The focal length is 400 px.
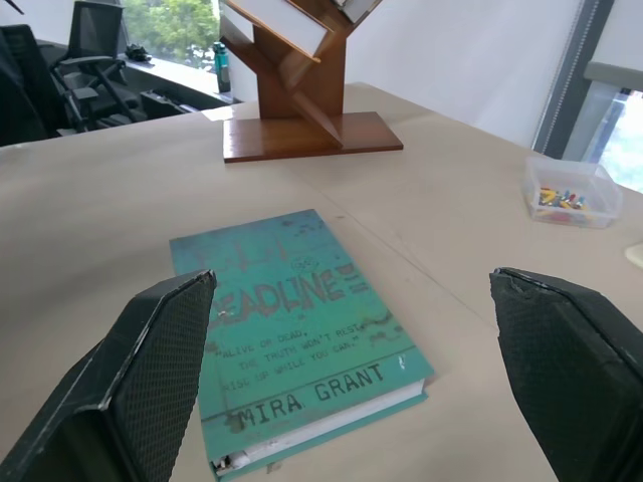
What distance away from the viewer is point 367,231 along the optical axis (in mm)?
486

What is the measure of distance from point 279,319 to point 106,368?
0.280 m

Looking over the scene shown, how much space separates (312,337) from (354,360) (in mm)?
39

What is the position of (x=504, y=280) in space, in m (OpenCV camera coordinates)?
(0.045, 0.010, 0.095)

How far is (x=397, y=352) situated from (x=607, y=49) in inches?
30.97

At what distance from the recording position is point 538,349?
3.11 inches

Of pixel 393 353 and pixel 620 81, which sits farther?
pixel 620 81

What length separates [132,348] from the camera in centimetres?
6.4

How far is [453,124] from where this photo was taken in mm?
794

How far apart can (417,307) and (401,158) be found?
0.336 metres

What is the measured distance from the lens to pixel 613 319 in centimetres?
6.8

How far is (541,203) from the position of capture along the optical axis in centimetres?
51.5

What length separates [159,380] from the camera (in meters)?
0.069

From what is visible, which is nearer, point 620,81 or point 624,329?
point 624,329

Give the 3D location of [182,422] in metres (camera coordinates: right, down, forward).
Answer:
(-0.027, 0.036, 0.078)

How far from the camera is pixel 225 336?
0.324m

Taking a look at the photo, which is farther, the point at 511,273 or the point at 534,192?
the point at 534,192

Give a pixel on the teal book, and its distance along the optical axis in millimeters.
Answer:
(301, 336), 323 millimeters
